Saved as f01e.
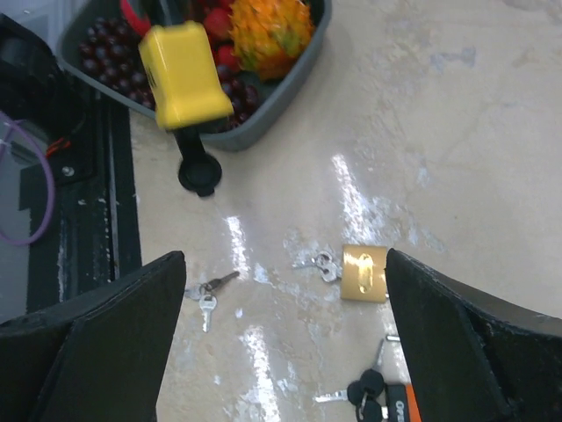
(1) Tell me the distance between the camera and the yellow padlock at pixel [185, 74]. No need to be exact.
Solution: about 13 cm
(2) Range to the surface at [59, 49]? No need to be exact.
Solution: about 47 cm
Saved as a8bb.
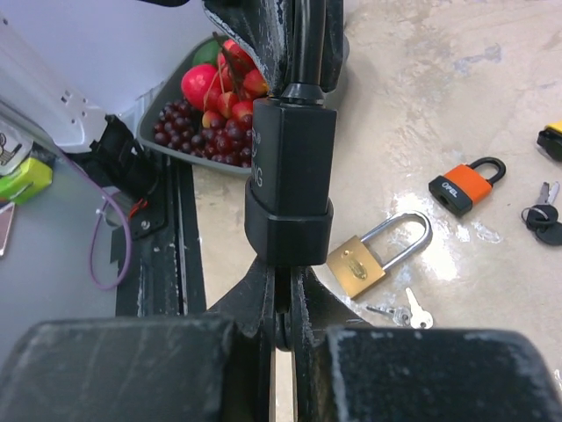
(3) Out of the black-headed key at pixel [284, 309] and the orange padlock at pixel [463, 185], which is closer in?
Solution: the black-headed key
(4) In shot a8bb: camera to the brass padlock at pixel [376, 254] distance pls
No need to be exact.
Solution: about 37 cm
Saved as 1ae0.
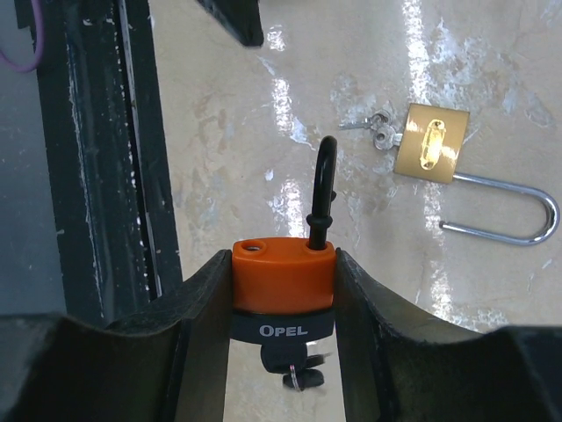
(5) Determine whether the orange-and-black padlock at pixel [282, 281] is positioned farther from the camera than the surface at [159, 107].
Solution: nope
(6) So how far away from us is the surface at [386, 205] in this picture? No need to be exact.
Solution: about 30 cm
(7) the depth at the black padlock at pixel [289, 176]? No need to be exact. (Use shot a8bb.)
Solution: about 10 cm
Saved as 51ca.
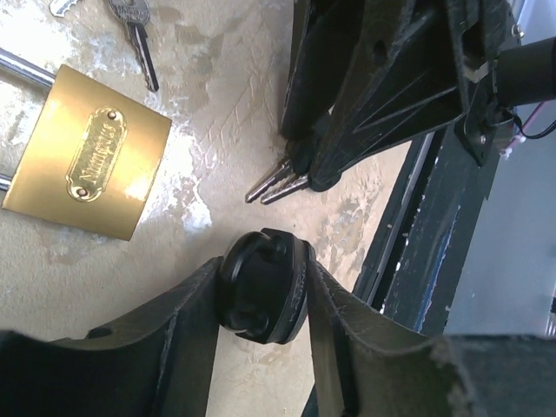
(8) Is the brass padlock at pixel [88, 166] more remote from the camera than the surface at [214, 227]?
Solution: nope
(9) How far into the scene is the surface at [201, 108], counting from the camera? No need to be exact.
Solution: about 17 cm
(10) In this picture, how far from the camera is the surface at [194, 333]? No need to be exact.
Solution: about 9 cm
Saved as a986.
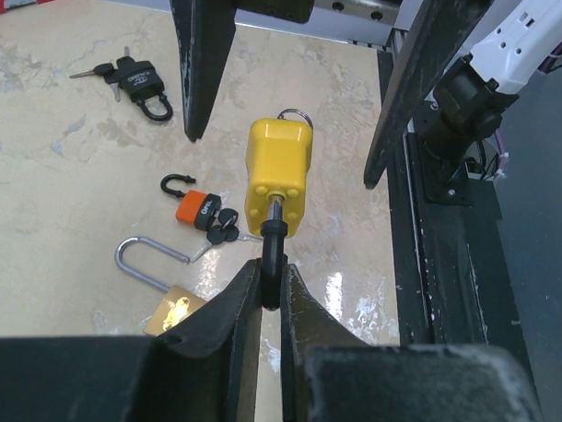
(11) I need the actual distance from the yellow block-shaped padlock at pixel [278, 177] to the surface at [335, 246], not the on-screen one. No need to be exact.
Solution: about 32 cm
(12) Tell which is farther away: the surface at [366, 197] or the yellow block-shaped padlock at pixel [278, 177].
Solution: the surface at [366, 197]
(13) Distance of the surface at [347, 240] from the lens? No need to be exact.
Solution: about 46 cm
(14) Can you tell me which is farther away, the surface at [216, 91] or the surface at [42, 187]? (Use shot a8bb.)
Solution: the surface at [42, 187]
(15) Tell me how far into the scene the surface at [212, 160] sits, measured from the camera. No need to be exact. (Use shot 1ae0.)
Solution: about 34 cm
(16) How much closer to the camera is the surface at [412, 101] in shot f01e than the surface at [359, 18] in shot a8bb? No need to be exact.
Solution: 15 cm
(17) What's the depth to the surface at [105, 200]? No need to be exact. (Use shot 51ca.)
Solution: about 13 cm
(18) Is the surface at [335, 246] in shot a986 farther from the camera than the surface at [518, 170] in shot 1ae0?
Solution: yep
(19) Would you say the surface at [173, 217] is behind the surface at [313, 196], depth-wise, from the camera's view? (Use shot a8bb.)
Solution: yep
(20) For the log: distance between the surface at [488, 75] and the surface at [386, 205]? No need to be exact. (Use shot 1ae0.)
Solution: about 13 cm
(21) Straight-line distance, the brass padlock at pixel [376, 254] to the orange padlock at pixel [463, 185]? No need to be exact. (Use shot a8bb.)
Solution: about 11 cm
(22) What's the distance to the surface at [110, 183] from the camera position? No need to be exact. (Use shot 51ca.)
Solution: about 13 cm
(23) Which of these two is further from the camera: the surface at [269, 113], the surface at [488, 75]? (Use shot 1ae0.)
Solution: the surface at [269, 113]
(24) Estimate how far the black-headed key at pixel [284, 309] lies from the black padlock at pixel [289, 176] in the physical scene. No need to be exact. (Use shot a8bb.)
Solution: about 5 cm
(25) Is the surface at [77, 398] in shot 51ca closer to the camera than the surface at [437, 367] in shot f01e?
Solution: yep
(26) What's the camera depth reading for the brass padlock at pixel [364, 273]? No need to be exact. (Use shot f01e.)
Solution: about 35 cm
